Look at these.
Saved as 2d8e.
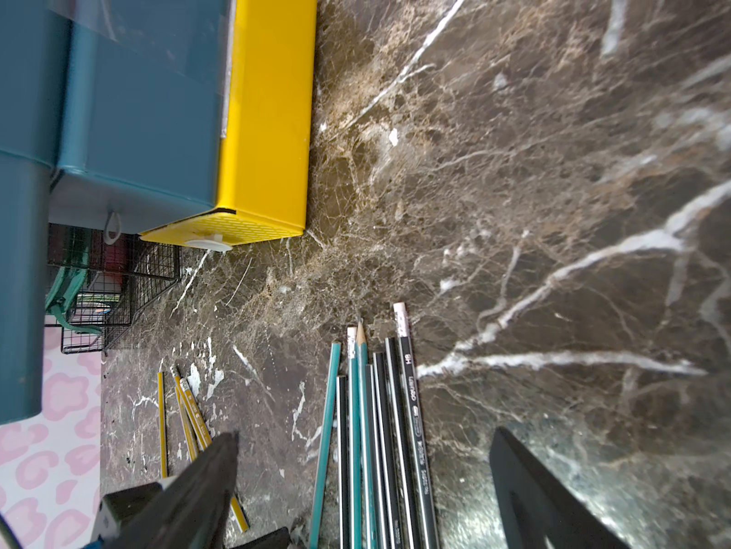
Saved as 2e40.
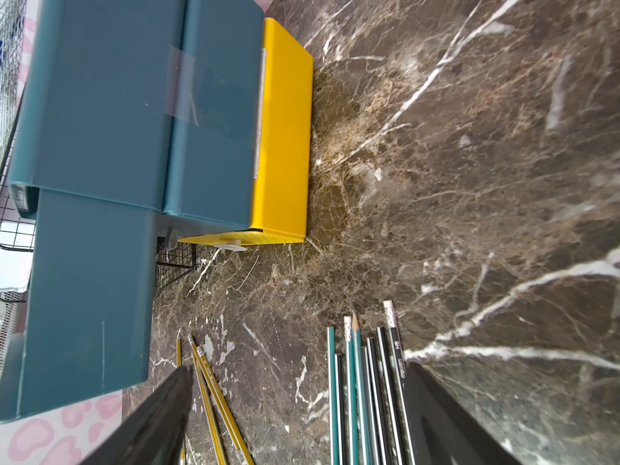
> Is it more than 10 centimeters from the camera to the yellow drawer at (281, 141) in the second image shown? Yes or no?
Yes
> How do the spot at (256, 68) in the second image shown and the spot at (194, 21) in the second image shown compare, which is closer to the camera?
The spot at (194, 21) in the second image shown
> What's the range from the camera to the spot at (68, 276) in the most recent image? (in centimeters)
13.4 centimeters
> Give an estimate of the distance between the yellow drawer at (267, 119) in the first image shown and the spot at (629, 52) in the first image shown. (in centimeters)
20.3 centimeters
